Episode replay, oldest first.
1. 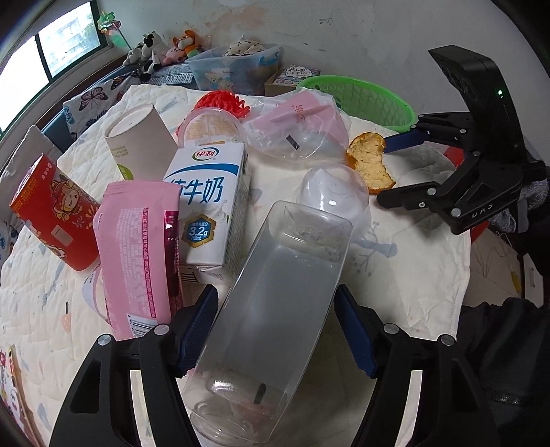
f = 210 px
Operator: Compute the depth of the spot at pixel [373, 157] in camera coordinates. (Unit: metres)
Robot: The estimated depth of the spot at pixel [373, 157] from the camera is 0.192m.
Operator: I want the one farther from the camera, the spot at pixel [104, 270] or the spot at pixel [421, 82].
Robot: Of the spot at pixel [104, 270] and the spot at pixel [421, 82], the one sitting further away is the spot at pixel [421, 82].
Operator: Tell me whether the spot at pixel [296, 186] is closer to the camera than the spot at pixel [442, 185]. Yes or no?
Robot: No
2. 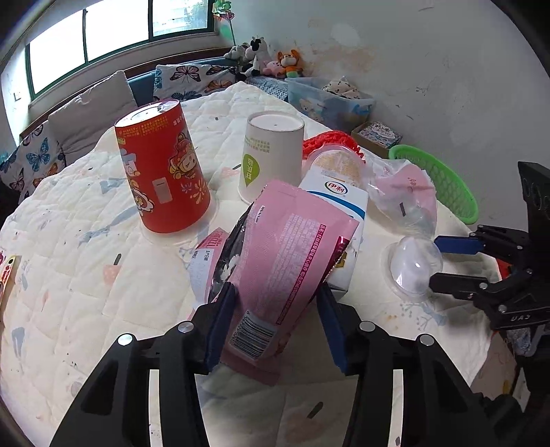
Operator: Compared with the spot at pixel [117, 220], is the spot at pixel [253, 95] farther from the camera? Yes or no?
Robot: Yes
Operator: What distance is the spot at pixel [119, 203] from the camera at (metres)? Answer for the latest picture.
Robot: The spot at pixel [119, 203] sits 0.212m from the camera.
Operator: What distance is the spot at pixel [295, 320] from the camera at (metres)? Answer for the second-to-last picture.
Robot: Relative to the camera, the spot at pixel [295, 320] sits at a depth of 0.092m.
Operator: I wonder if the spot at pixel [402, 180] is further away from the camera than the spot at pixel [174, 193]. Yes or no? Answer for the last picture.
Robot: Yes
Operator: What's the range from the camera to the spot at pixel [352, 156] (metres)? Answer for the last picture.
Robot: The spot at pixel [352, 156] lies at roughly 0.194m from the camera.
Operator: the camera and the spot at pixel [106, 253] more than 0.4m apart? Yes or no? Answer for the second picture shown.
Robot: No
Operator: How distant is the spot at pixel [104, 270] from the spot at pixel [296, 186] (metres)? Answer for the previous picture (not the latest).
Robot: The straight-line distance between the spot at pixel [296, 186] and the spot at pixel [104, 270] is 0.165m.
